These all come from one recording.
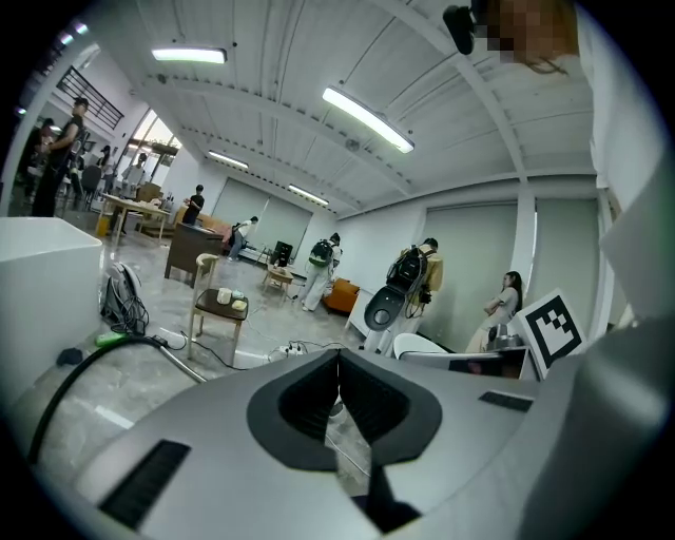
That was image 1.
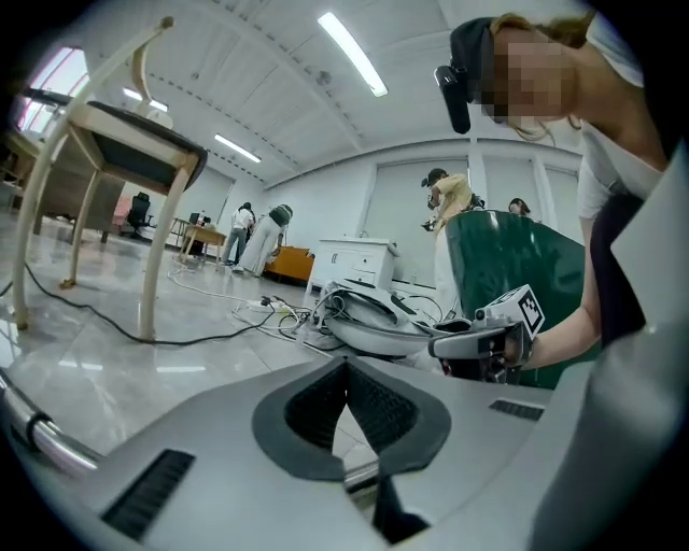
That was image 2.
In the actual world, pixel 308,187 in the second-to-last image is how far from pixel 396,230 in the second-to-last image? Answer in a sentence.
The distance separating pixel 308,187 in the second-to-last image and pixel 396,230 in the second-to-last image is roughly 2.84 metres.
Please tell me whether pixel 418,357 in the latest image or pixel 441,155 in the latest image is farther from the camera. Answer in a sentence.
Of pixel 418,357 in the latest image and pixel 441,155 in the latest image, the one with the larger depth is pixel 441,155 in the latest image.
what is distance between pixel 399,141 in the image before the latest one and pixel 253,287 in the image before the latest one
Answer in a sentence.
From pixel 399,141 in the image before the latest one to pixel 253,287 in the image before the latest one it is 3.25 metres.
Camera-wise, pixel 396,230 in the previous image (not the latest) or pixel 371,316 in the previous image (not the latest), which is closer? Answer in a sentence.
Measured from the camera, the closer of pixel 396,230 in the previous image (not the latest) and pixel 371,316 in the previous image (not the latest) is pixel 371,316 in the previous image (not the latest).
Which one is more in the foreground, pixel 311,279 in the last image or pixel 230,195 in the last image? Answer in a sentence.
In the comparison between pixel 311,279 in the last image and pixel 230,195 in the last image, the closer to the camera is pixel 311,279 in the last image.
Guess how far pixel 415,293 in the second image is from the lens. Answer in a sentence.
The camera is separated from pixel 415,293 in the second image by 2.02 metres.
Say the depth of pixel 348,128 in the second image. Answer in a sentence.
The distance from the camera to pixel 348,128 in the second image is 2.18 metres.
